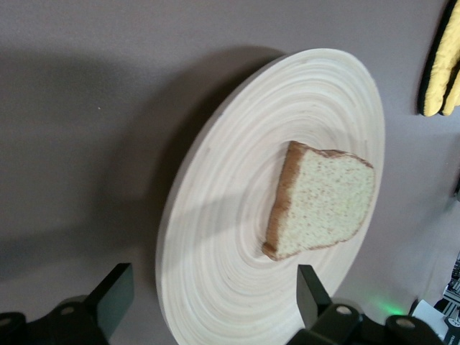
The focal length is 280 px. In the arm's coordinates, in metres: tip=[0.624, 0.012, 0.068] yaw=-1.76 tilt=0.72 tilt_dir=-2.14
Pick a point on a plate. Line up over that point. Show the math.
Plate: at (224, 294)
Where the gripper would land: (184, 253)
Error right in the picture: about 0.043 m
Error up in the picture: about -0.070 m
Picture right, in the arm's axes = (cos(yaw), sin(yaw)) = (cos(-1.76), sin(-1.76)) = (-0.188, -0.982)
Picture up, in the arm's axes = (-sin(yaw), cos(yaw)) = (0.982, -0.188)
Move = error right * picture right + error up * picture up = 0.043 * (-0.188, -0.982) + (-0.070) * (0.982, -0.188) = (-0.077, -0.029) m
Target = tip + move = (0.624, 0.012) + (-0.077, -0.029) = (0.547, -0.017) m
Distance to move = sqrt((-0.077)^2 + (-0.029)^2) = 0.082 m
Lined up before moving (within 0.02 m)? 0.082 >= 0.02, so no
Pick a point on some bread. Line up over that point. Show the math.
Bread: at (325, 190)
Where the gripper would land: (184, 253)
Error right in the picture: about 0.167 m
Error up in the picture: about 0.000 m
Picture right, in the arm's axes = (cos(yaw), sin(yaw)) = (cos(-1.76), sin(-1.76)) = (-0.188, -0.982)
Picture up, in the arm's axes = (-sin(yaw), cos(yaw)) = (0.982, -0.188)
Move = error right * picture right + error up * picture up = 0.167 * (-0.188, -0.982) + 0.000 * (0.982, -0.188) = (-0.031, -0.164) m
Target = tip + move = (0.624, 0.012) + (-0.031, -0.164) = (0.593, -0.152) m
Distance to move = sqrt((-0.031)^2 + (-0.164)^2) = 0.167 m
Lined up before moving (within 0.02 m)? 0.167 >= 0.02, so no
